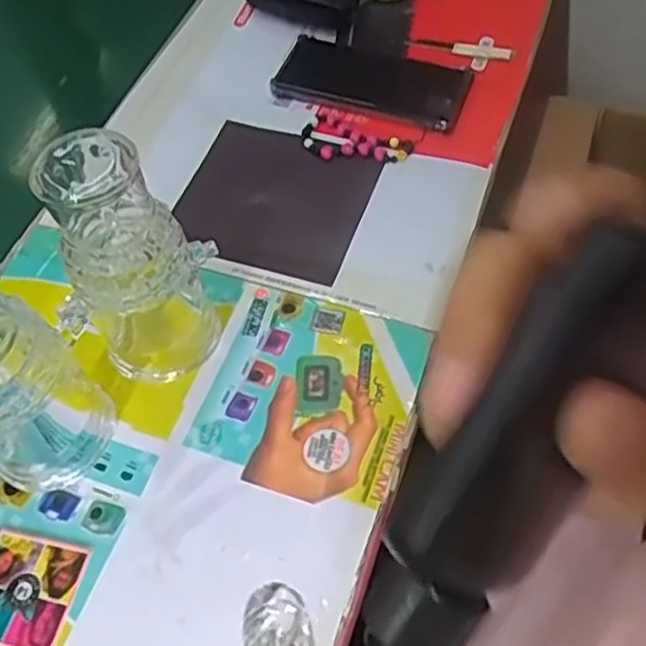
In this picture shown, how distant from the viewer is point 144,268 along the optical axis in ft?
1.344

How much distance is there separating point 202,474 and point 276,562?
0.074 m

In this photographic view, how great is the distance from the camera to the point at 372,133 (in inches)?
24.11

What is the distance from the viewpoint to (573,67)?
2.899 ft

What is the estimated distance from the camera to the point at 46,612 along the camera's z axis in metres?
0.420

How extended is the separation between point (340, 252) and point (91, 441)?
0.221 meters

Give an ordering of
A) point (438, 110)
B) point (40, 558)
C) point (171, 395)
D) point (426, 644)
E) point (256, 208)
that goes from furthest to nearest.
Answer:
1. point (438, 110)
2. point (256, 208)
3. point (171, 395)
4. point (40, 558)
5. point (426, 644)

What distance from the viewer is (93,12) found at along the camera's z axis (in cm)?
99.6

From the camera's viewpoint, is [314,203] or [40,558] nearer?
[40,558]

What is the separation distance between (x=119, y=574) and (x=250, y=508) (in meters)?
0.084

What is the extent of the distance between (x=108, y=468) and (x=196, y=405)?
0.067 metres

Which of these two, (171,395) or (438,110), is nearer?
(171,395)

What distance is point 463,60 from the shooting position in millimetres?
639

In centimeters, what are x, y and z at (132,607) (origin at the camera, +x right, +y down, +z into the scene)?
(-10.9, 16.2, 41.7)

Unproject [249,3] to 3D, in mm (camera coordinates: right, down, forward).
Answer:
(-71, -307, 685)

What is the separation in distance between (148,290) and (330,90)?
30.5 cm

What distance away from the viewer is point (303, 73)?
64.2cm

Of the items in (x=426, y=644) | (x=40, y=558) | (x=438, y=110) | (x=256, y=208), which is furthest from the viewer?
(x=438, y=110)

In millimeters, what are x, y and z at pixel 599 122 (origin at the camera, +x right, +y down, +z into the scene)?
(292, -212, 751)

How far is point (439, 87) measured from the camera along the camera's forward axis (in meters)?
0.627

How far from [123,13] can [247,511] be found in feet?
2.640

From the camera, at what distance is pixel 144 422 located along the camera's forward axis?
0.480 meters

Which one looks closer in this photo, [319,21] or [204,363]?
[204,363]
